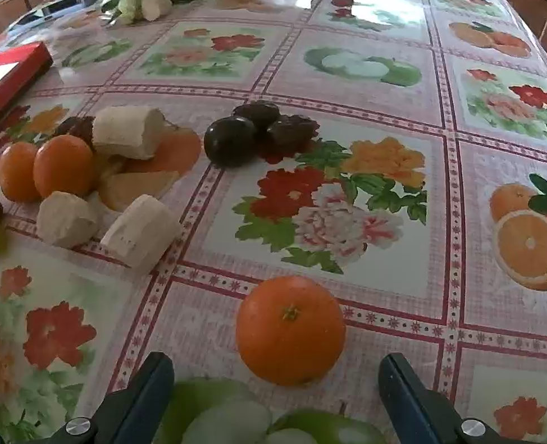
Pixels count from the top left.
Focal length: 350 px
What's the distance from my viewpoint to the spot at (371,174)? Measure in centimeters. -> 16.8 centimeters
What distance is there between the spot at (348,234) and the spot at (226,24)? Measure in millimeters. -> 242 millimeters
